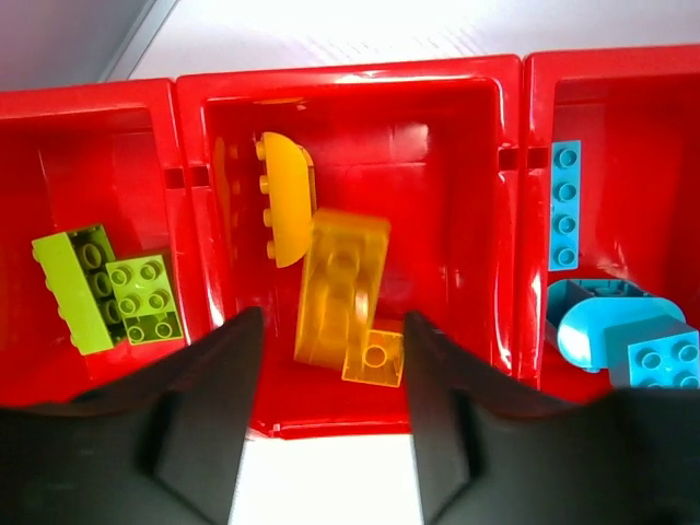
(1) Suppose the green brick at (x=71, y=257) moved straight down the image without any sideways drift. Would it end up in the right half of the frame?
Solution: no
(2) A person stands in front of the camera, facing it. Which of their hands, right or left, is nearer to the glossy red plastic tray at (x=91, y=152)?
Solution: right
